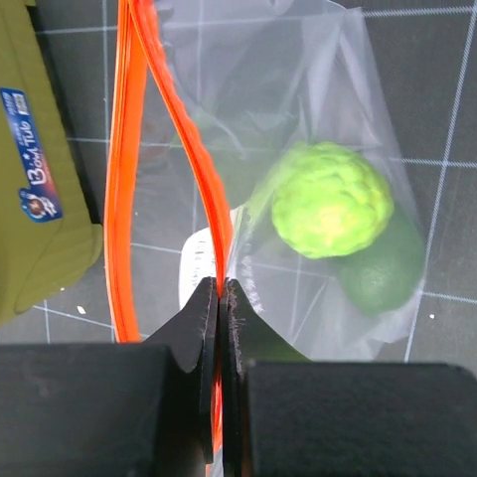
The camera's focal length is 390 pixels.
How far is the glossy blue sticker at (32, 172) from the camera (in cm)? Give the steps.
Real span ≈ 11.9 cm
Edge pixels: (12, 89), (45, 222)
Span in pixels = sqrt((45 - 12)^2 + (222 - 89)^2) = 137 px
Depth = focal length * real span / span in pixels = 390 * 11.9 / 137 = 33.9 cm
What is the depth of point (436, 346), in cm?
33.2
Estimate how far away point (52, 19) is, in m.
0.396
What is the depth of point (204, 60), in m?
0.345
